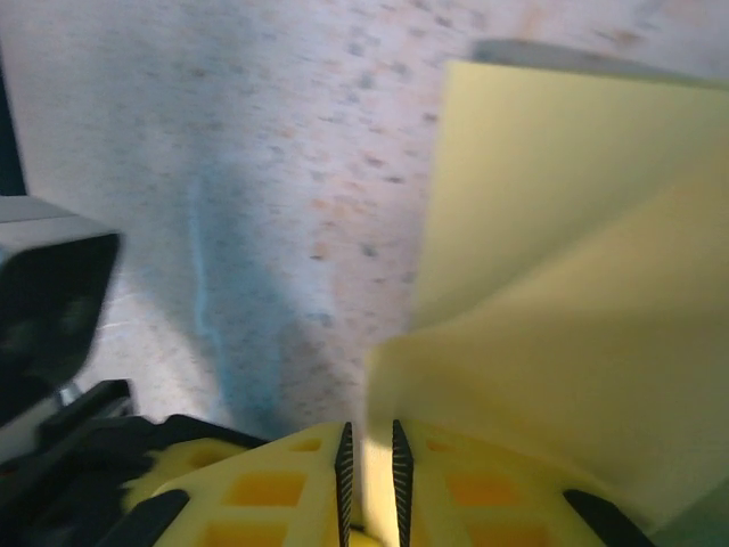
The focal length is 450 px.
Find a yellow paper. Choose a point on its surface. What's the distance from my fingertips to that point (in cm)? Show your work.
Where the fingertips would meet: at (372, 443), depth ~ 9.3 cm
Yellow paper: at (567, 344), depth ~ 6.5 cm
Ahead = object depth - fingertip depth = 6.5 - 9.3 = -2.8 cm
Right of the fingertips ~ 2.8 cm
Down from the fingertips ~ -2.5 cm
Distance = sqrt(ahead**2 + right**2 + down**2) = sqrt((-2.8)**2 + 2.8**2 + (-2.5)**2) = 4.7 cm
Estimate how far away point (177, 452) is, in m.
0.121
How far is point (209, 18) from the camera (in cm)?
13.2
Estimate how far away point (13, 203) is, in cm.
10.0
